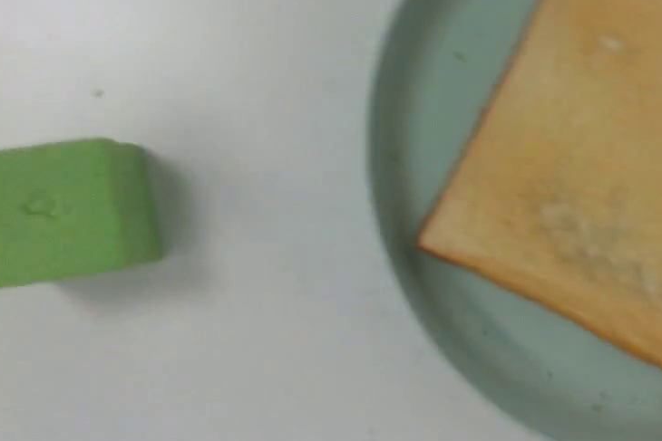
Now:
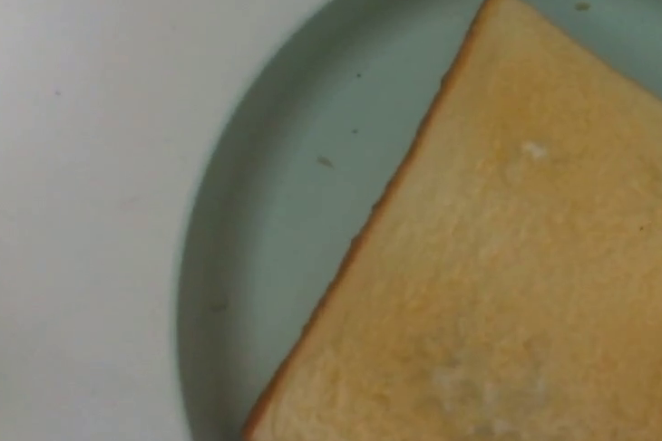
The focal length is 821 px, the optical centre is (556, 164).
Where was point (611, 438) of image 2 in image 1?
out of view
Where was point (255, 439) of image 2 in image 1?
[423, 244]
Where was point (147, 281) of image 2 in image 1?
[340, 146]
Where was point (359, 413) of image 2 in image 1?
[489, 232]
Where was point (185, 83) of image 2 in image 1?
[361, 7]
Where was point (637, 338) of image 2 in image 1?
out of view
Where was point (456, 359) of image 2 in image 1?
[557, 198]
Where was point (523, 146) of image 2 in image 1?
[604, 42]
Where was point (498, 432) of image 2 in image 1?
[590, 252]
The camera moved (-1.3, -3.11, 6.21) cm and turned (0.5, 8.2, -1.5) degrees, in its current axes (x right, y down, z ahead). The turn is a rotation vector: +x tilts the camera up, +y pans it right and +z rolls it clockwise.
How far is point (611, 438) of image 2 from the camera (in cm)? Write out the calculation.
Match in image 1: out of view, so can't triangulate
Depth by eye ≈ 19.3 cm
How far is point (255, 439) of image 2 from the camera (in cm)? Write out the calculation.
Match in image 1: (423, 244)
Lens distortion: small
Corrected for the turn = (423, 244) rotated by (-0.5, -8.2, 1.5) degrees = (296, 249)
Disparity in y = 249 - 439 = -190 px
Pixels from centre = 249 - 164 = 85 px
Depth = (focal length * move down - pixels from centre * move ahead) / disparity = (821 * (-3.11) - 85 * 6.21) / (-190) = (-2553.31 - 527.85) / (-190) = -3081.16 / (-190) = 16.2 cm
